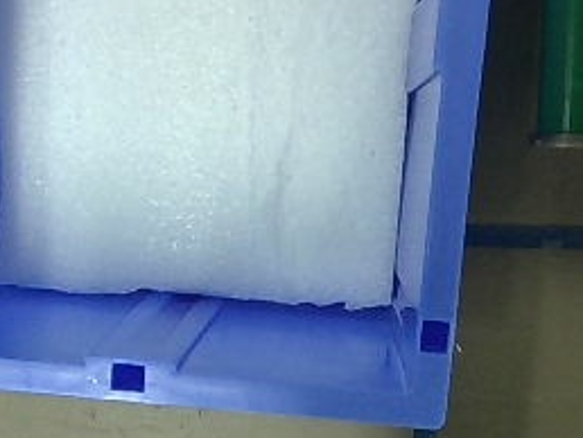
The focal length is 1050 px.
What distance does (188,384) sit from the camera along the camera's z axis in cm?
32.6

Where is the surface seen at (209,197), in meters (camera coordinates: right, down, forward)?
(-0.033, -0.008, 0.428)

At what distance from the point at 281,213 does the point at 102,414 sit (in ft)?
0.430

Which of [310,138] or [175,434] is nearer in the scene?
[310,138]

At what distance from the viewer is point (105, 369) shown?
1.068 feet

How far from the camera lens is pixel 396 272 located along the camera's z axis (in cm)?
42.8

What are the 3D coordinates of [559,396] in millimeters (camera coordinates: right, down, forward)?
(120, 79, 464)

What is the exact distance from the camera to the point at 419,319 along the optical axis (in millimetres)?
325

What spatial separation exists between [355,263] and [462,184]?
0.116m

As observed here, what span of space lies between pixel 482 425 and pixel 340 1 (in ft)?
0.641

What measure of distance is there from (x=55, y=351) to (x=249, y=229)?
11.1cm

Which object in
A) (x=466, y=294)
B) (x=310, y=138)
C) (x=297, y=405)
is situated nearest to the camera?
(x=297, y=405)

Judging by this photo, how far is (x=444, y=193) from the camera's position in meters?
0.320

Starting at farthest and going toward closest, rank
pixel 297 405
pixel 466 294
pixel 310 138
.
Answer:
pixel 466 294 → pixel 310 138 → pixel 297 405

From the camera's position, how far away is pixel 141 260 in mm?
431

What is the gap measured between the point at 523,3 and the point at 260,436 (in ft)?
0.723

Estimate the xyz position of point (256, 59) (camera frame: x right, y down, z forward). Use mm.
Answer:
(-14, -63, 424)

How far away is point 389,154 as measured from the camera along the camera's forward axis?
424 mm

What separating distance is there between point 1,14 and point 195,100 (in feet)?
0.273

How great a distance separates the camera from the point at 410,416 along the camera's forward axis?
0.324m

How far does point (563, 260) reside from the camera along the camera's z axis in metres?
0.460
